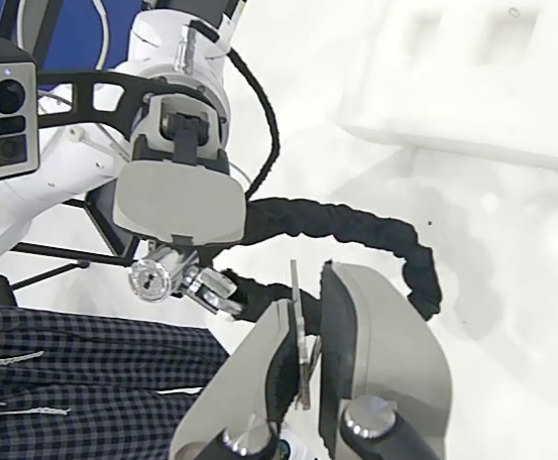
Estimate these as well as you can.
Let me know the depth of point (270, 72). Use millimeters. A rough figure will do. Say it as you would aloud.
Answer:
Seven hundred nine millimetres
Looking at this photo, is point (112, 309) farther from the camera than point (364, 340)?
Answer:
Yes
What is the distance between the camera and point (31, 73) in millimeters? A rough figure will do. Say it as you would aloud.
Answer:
Two hundred seventy millimetres
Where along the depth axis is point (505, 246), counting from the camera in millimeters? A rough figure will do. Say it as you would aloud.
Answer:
Four hundred twenty-six millimetres
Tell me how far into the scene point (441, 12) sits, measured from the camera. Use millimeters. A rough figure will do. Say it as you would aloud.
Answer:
Four hundred eighty-two millimetres
